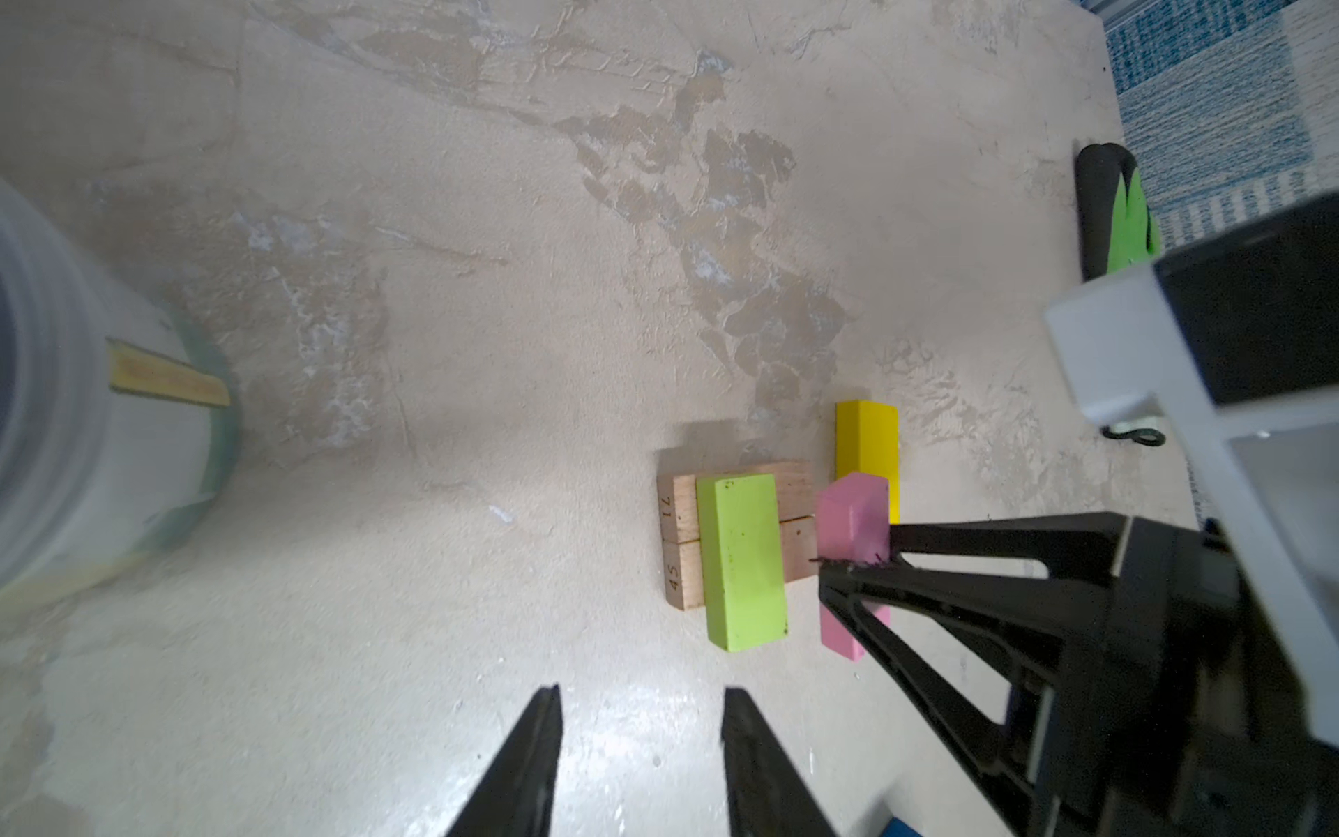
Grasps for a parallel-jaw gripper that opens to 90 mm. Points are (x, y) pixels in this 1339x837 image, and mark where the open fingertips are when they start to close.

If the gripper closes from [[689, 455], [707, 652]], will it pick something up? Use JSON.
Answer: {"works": true}

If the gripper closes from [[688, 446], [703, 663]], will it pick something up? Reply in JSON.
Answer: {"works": true}

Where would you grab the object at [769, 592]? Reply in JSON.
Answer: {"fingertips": [[704, 446], [711, 661]]}

